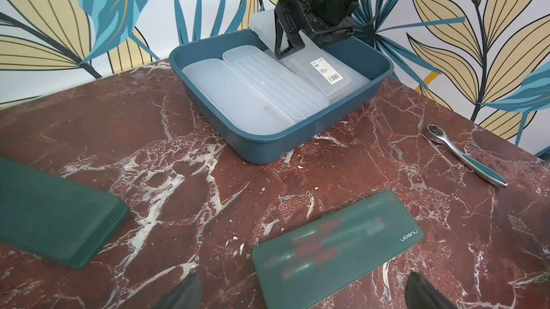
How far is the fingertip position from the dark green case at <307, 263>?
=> 15.0 centimetres
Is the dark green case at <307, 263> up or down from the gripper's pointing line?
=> down
